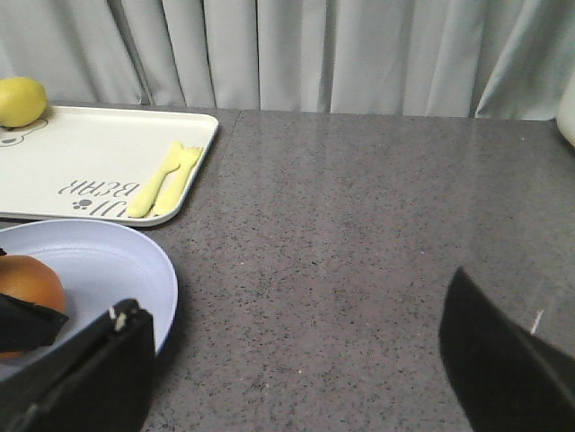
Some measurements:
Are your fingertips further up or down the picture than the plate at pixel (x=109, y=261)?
The fingertips are further down in the picture.
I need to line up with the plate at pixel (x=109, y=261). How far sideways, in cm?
Maybe 16 cm left.
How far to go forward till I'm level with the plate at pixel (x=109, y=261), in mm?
252 mm more.
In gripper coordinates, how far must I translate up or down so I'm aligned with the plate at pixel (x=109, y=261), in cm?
Go 11 cm down.
